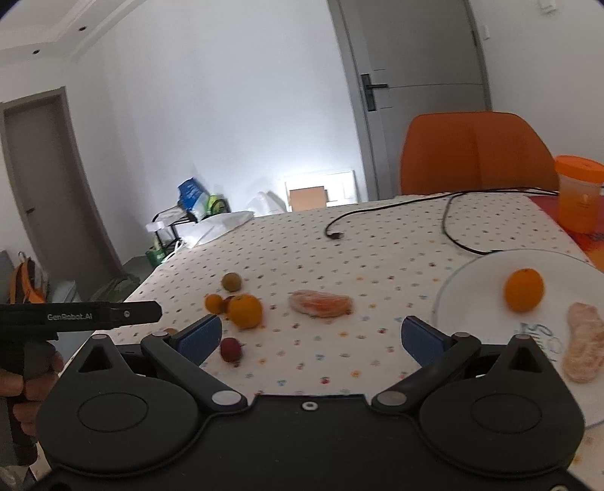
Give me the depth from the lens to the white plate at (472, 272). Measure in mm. 242 millimetres.
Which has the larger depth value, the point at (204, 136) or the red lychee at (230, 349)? The point at (204, 136).
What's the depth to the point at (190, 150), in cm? 188.0 centimetres.
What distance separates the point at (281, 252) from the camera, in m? 0.454 metres.
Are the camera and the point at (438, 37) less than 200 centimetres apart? Yep.
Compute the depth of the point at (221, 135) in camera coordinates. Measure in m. 1.785 metres.
